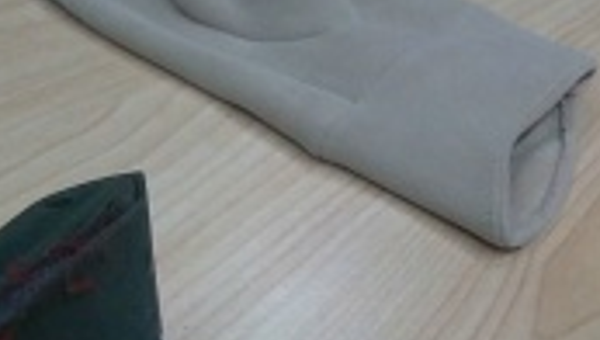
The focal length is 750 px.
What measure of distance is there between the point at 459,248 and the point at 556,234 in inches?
1.05

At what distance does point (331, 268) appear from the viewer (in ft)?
0.571

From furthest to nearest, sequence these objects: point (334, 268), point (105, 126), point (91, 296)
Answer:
point (105, 126) → point (334, 268) → point (91, 296)

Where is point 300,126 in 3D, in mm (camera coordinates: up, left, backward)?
(12, -1, -207)

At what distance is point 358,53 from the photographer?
0.232 m

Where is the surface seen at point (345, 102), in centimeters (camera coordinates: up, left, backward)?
(1.9, -1.4, -21.5)

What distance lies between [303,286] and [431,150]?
55 mm

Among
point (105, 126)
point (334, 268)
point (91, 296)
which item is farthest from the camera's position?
point (105, 126)

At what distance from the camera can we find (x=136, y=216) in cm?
9.2

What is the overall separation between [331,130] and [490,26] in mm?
75

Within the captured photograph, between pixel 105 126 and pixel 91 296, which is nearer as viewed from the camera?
pixel 91 296

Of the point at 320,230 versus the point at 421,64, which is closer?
the point at 320,230

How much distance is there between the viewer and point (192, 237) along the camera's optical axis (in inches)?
7.11

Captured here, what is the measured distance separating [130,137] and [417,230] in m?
0.080

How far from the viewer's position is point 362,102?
215 millimetres

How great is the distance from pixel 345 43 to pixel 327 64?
0.040 feet

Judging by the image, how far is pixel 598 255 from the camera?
0.588ft

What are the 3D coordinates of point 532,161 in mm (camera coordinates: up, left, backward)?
(3, -66, -205)

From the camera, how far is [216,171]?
0.198 metres

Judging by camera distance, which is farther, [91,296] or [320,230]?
[320,230]

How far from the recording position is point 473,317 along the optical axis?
16.4 cm

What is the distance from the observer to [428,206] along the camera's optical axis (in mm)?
189
